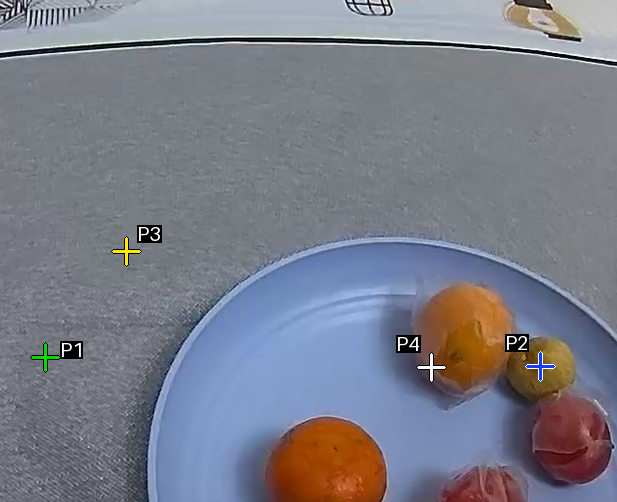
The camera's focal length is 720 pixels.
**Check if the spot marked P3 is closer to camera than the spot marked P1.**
no

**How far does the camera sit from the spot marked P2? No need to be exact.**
~263mm

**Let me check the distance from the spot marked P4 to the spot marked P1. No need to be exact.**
~143mm

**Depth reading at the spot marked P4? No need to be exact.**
~257mm

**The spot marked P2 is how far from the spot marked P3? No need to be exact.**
~173mm

